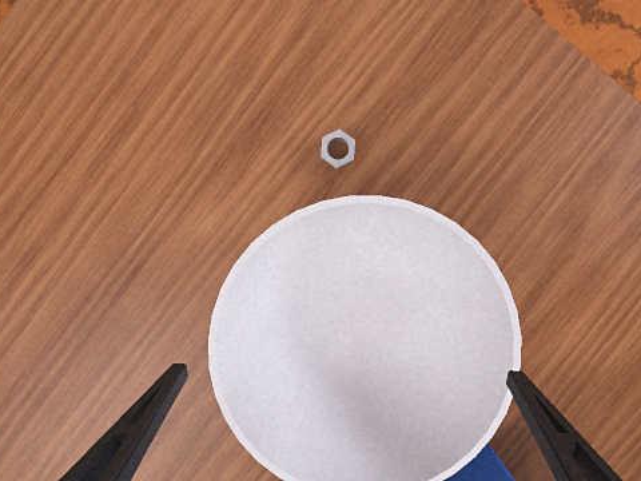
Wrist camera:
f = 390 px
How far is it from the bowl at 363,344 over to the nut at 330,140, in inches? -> 4.1 inches
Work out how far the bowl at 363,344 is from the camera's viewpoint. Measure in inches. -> 7.9 inches
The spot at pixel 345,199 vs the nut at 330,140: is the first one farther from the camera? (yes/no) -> no
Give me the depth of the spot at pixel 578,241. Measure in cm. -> 19.6 centimeters
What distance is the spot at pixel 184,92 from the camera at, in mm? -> 201 millimeters
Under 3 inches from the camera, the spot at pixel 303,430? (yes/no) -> no
